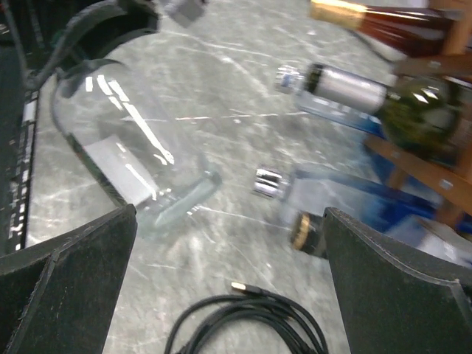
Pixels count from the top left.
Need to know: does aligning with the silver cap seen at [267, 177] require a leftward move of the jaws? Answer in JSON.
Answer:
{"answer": false}
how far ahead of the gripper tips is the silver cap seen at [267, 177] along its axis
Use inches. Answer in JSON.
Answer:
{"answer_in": 4.8}
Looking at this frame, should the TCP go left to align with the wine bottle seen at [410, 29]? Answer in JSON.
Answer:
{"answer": false}
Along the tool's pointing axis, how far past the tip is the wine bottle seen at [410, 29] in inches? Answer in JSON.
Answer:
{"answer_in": 11.6}
